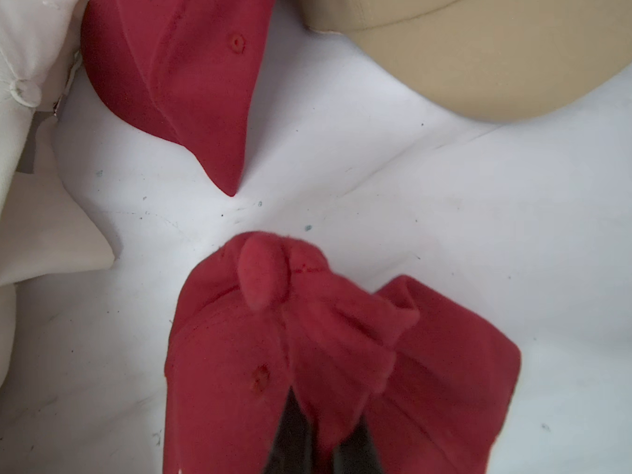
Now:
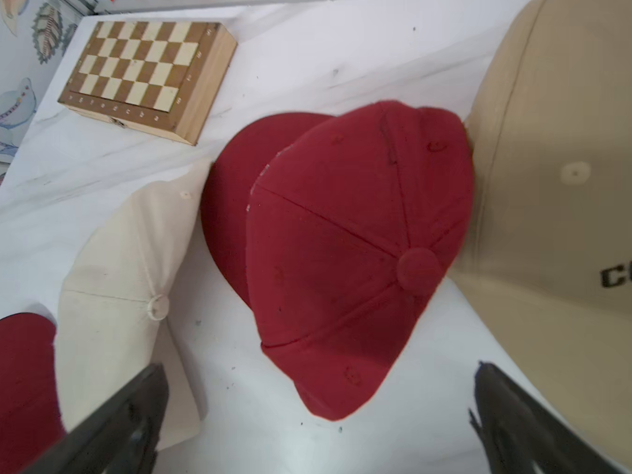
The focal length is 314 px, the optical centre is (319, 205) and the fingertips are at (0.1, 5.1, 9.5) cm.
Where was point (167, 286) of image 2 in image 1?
[36, 77]
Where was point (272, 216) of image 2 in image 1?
out of view
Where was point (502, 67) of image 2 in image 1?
out of view
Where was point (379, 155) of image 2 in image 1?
out of view
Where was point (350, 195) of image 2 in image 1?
out of view
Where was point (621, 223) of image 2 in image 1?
out of view
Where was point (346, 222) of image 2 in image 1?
out of view
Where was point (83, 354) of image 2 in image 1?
out of view
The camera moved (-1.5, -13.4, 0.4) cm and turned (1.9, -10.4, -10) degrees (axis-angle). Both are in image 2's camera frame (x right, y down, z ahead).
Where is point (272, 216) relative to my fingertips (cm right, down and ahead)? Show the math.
Same point in image 1: out of view, so can't triangulate
Depth by eye ≈ 14.9 cm
Right of the camera = (x − centre x) × depth ÷ focal length = (272 − 319) × 14.9 ÷ 314 = -2.2 cm
Down from the camera = (y − centre y) × depth ÷ focal length = (216 − 205) × 14.9 ÷ 314 = 0.5 cm
Offset = (right, down, depth) − fingertips = (-2.2, 0.5, 14.9) − (0.1, 5.1, 9.5) = (-2.3, -4.6, 5.4) cm
Between the fingers? no
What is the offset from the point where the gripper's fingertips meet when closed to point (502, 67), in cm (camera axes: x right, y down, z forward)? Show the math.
Same point in image 1: out of view, so can't triangulate
Depth by eye ≈ 12.4 cm
Right of the camera ≈ 7.3 cm
Down from the camera ≈ -5.1 cm
Offset = (right, down, depth) − fingertips = (7.3, -5.1, 12.4) − (0.1, 5.1, 9.5) = (7.2, -10.2, 2.9) cm
Between the fingers? no
